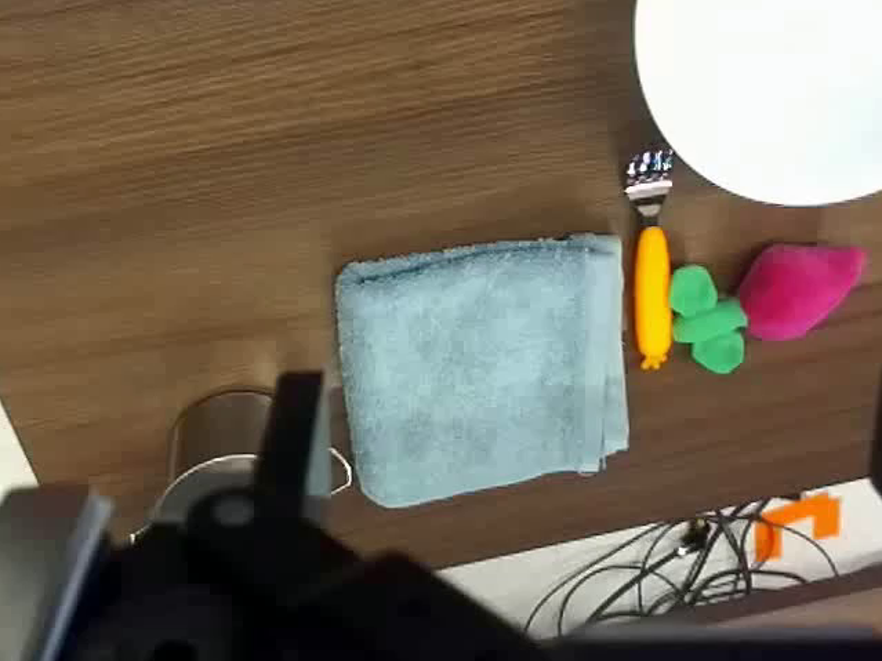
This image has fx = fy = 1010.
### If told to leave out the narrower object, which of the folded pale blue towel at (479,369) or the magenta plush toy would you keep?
the folded pale blue towel

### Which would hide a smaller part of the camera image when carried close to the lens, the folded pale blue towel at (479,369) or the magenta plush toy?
the magenta plush toy

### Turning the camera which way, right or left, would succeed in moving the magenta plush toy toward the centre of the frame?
right

